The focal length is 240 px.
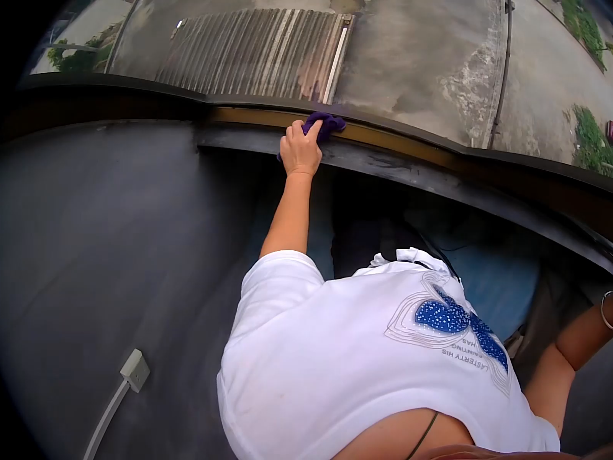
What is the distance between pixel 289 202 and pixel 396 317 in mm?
281

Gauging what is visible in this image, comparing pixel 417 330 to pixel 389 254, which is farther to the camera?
pixel 389 254

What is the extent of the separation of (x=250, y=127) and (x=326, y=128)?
0.672 ft

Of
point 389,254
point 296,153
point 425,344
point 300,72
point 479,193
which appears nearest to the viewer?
point 425,344

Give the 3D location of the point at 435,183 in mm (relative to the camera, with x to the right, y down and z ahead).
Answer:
(338, -129, 555)

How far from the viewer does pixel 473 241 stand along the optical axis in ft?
4.112

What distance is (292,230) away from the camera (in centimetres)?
38.9

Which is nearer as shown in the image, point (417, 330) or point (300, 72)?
point (417, 330)

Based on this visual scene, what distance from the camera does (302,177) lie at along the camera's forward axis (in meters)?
0.466

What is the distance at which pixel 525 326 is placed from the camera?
1.432 m

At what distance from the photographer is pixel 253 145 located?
1.922ft

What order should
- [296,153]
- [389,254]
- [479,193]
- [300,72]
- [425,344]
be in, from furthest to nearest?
1. [300,72]
2. [479,193]
3. [296,153]
4. [389,254]
5. [425,344]

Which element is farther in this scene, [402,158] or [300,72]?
[300,72]

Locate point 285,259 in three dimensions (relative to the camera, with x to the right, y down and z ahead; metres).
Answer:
(-0.027, 0.037, 0.297)

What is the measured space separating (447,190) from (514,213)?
0.280m

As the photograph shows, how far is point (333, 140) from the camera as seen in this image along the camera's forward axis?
1.769 ft

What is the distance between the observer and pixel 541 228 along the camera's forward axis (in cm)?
54.6

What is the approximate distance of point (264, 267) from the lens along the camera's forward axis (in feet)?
0.962

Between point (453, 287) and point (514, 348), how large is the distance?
2.557 metres

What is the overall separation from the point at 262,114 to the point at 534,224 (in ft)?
3.105

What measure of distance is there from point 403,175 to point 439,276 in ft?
1.065

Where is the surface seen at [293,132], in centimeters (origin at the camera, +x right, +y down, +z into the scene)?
(-3.3, -20.5, 46.8)

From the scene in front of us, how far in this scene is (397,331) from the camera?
0.196 metres
